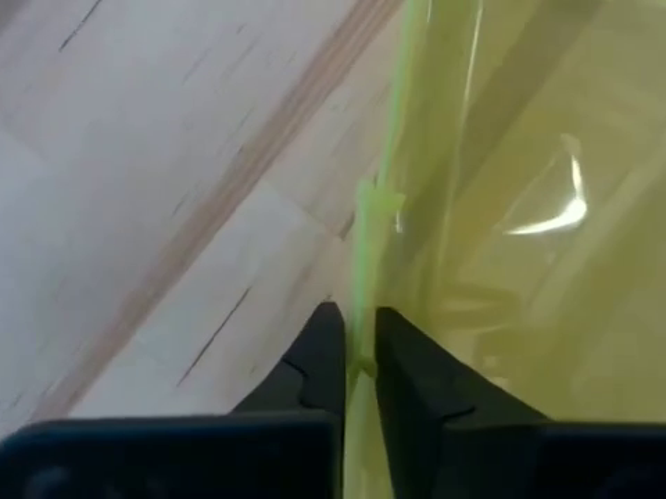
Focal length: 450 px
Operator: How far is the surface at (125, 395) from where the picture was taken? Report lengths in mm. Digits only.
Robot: 103
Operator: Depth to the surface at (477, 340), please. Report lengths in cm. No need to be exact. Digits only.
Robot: 11
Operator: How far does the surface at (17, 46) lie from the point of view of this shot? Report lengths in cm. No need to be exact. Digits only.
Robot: 11
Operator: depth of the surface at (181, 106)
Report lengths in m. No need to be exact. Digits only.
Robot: 0.11
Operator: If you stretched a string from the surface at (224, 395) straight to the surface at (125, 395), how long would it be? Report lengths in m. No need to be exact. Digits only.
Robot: 0.02
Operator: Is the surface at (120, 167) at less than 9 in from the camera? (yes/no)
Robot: yes
